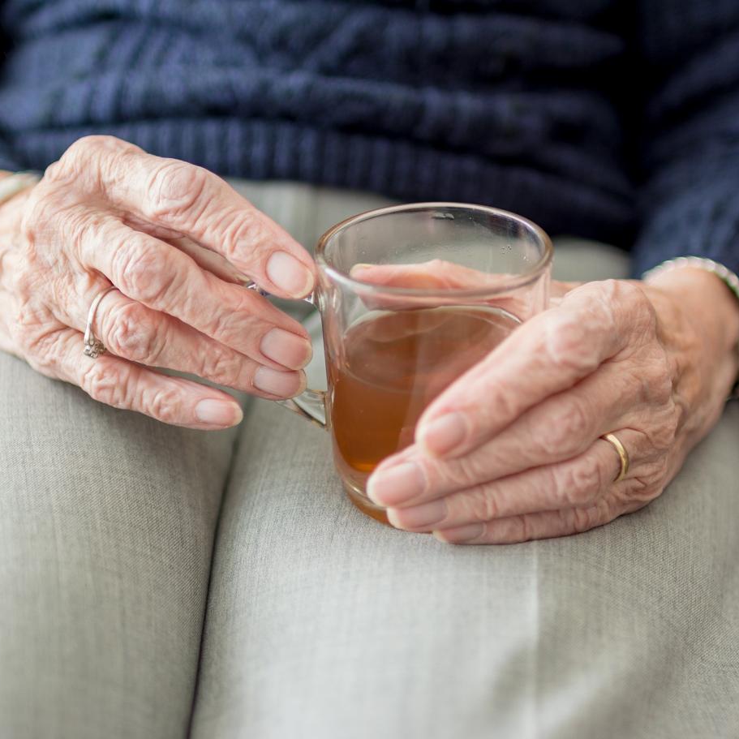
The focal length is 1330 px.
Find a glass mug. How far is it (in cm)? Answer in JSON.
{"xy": [412, 318], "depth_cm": 39.5}
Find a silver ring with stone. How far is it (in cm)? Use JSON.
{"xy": [90, 333], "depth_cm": 44.7}
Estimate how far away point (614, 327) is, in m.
0.412
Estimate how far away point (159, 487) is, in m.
0.457
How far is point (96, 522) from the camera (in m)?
0.432
